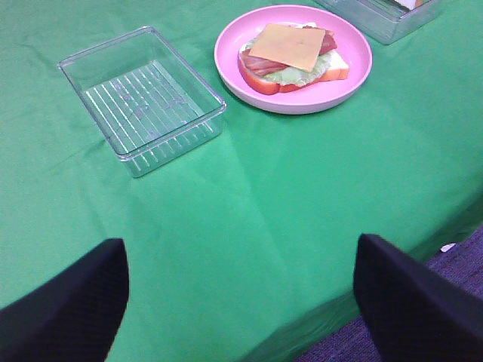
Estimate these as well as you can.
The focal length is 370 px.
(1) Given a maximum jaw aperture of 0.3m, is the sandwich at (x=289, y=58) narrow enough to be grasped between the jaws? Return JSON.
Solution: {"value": true}
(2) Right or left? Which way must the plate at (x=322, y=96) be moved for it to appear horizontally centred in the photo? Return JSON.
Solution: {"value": "left"}
